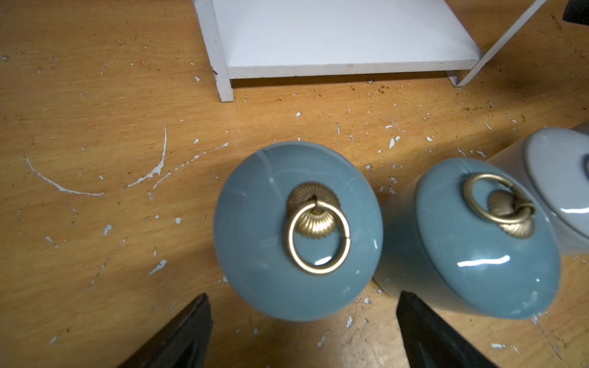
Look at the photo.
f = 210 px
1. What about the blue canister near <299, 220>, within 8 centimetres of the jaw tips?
Yes
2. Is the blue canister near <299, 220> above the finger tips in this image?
Yes
